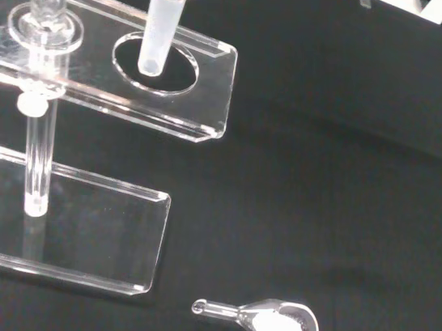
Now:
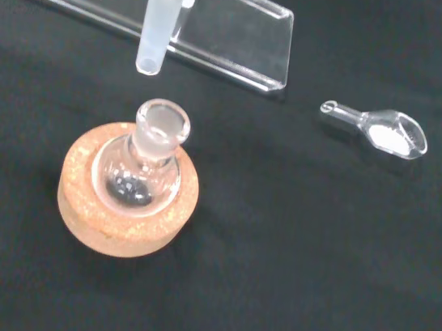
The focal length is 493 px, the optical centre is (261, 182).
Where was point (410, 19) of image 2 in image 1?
[314, 169]
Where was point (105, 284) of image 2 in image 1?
out of view
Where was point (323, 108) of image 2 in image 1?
[194, 308]
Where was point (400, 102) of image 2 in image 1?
[294, 275]
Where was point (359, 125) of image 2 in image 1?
[238, 321]
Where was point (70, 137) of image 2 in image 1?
out of view
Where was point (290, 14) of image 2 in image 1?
[167, 198]
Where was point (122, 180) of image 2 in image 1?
out of view
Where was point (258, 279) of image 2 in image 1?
out of view
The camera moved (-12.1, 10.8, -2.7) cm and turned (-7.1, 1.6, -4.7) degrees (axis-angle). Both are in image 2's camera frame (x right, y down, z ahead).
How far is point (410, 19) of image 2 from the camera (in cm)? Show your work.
In image 1: (314, 169)
Lens distortion: small
Corrected for the turn = (314, 169) rotated by (7.1, -1.6, 4.7) degrees = (304, 111)
Parallax in x = 304 - 410 = -106 px
Pixels from centre = 304 - 261 = 43 px
Depth = (focal length * move right - pixels from centre * move ahead) / parallax = (493 * (-12.1) - 43 * (-2.7)) / (-106) = (-5965.3 - (-116.1)) / (-106) = -5849.2 / (-106) = 55.2 cm
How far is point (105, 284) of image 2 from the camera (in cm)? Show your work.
In image 1: out of view, so can't triangulate
Depth by eye: about 28.5 cm
